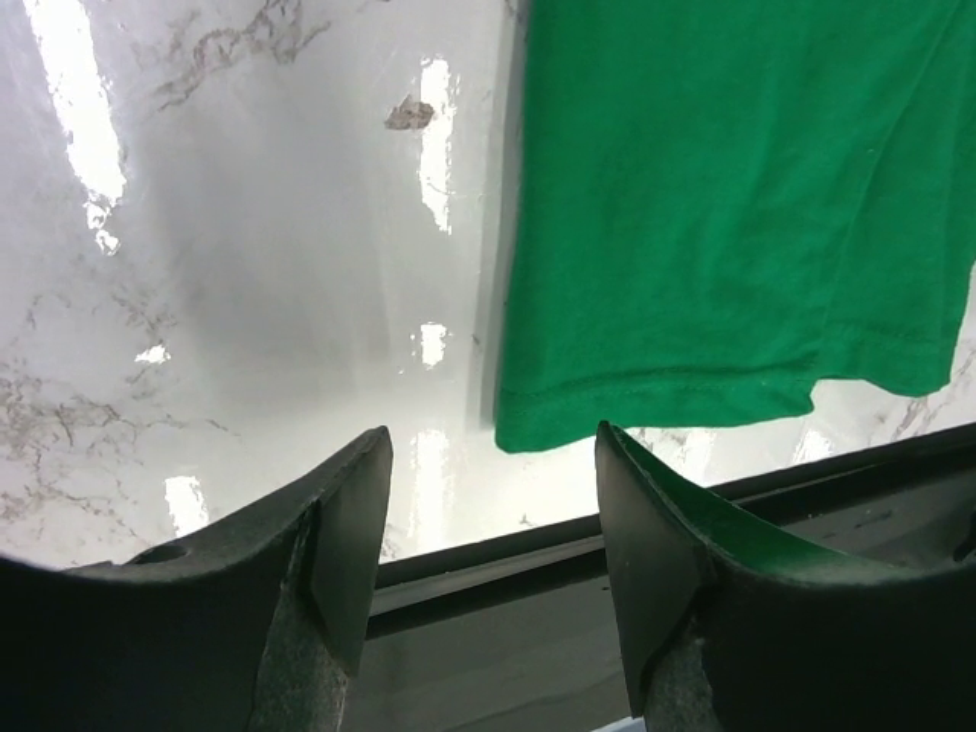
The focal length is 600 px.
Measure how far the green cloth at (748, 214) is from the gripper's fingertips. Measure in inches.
4.0 inches.
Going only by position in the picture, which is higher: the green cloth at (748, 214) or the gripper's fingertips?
The green cloth at (748, 214).
